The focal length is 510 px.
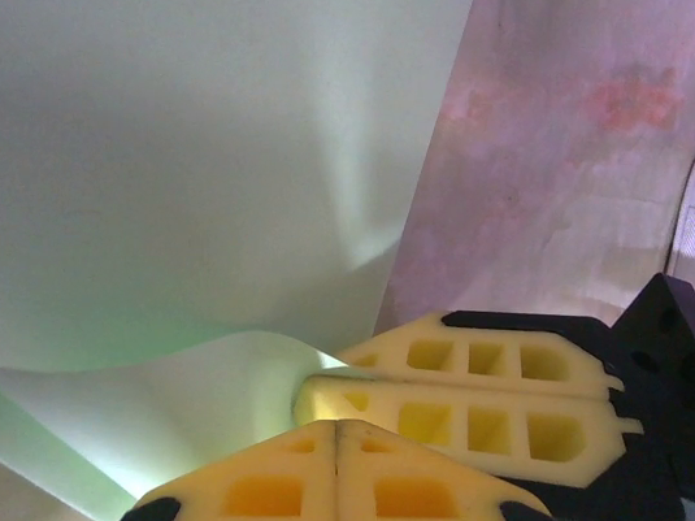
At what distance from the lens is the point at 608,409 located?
3.96 inches

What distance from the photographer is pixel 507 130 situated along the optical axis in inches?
6.49

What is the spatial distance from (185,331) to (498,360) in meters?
0.069

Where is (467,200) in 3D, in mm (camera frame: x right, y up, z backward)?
(36, 18, -157)

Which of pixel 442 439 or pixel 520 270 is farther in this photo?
pixel 520 270

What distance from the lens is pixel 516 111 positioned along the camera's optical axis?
16.7 centimetres

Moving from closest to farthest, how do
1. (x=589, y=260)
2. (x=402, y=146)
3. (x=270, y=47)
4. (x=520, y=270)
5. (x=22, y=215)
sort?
1. (x=22, y=215)
2. (x=270, y=47)
3. (x=402, y=146)
4. (x=520, y=270)
5. (x=589, y=260)

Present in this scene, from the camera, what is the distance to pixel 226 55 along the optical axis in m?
0.087

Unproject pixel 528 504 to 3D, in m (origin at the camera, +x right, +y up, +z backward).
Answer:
(0.022, -0.030, -0.064)

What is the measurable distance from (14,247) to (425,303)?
0.360 feet

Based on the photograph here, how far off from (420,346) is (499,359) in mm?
18

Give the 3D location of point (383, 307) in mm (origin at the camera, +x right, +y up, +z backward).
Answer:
(10, -13, -138)

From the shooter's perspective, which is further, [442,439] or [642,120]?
[642,120]

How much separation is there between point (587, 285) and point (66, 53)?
0.853 ft

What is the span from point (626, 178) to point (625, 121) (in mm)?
35

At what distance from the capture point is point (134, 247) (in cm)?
8.3

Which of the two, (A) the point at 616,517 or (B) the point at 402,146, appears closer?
(A) the point at 616,517

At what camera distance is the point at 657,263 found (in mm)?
377

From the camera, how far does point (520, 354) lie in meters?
0.116

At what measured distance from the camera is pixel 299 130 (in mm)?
102

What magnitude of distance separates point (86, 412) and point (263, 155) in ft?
0.180

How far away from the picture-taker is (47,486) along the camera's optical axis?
0.081m

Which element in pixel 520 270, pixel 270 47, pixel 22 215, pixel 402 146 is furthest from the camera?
pixel 520 270
